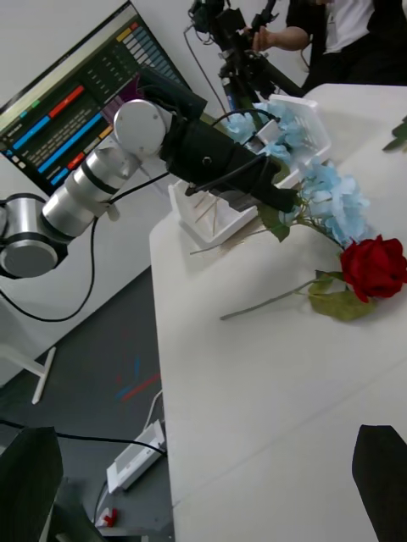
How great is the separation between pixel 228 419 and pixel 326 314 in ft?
0.645

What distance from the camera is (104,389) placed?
2146 mm

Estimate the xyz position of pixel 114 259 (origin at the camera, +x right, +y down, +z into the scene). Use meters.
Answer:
(-0.709, -0.105, 2.780)

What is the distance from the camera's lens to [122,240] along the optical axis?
2.703m

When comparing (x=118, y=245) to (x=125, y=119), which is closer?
(x=125, y=119)

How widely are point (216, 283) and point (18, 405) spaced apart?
2.929 meters

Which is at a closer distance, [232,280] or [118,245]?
[232,280]

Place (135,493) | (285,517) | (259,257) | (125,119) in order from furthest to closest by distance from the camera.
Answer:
(135,493), (259,257), (125,119), (285,517)

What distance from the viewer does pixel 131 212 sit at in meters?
2.597

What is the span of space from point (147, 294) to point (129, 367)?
64.9 centimetres

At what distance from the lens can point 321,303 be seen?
1.527 ft

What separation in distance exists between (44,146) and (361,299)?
6.076ft

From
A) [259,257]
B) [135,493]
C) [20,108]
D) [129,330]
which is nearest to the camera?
[259,257]

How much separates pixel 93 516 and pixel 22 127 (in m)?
1.930

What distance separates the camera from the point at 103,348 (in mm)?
2504

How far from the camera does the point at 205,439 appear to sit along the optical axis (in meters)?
0.459

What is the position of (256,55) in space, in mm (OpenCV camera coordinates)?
(176, -669, 1017)

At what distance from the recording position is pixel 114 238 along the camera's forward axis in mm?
2678

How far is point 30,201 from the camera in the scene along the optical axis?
0.520 m

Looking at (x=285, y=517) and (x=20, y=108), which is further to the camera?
(x=20, y=108)

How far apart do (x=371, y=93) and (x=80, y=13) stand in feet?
6.264

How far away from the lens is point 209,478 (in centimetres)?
41.7

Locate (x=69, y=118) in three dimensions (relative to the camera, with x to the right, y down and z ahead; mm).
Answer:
(-709, -842, 1814)
